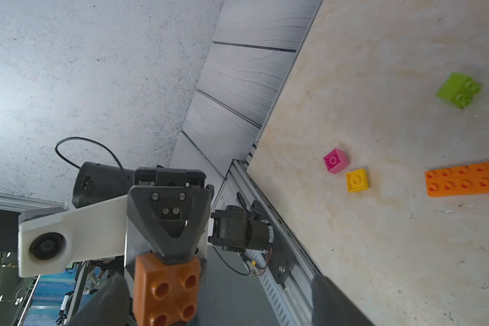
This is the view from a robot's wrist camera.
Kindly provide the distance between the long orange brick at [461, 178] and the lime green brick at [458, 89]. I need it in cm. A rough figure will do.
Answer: 10 cm.
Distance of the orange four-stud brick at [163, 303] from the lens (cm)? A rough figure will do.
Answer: 12 cm.
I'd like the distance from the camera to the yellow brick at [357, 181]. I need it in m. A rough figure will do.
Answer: 0.41 m.
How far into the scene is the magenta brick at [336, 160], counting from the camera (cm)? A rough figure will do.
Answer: 45 cm.
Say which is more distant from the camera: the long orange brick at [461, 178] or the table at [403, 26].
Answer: The table.
